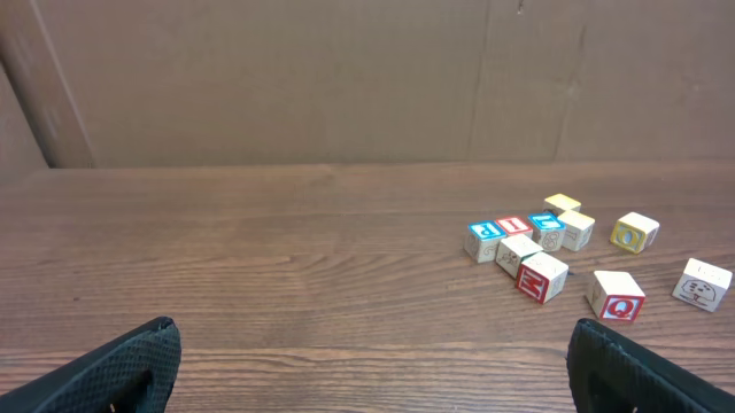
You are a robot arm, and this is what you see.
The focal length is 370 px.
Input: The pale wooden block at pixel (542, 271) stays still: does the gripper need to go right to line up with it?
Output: Yes
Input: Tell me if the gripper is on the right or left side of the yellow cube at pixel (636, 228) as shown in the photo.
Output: left
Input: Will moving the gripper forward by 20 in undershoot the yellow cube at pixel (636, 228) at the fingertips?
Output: No
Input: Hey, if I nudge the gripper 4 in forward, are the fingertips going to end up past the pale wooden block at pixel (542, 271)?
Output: No
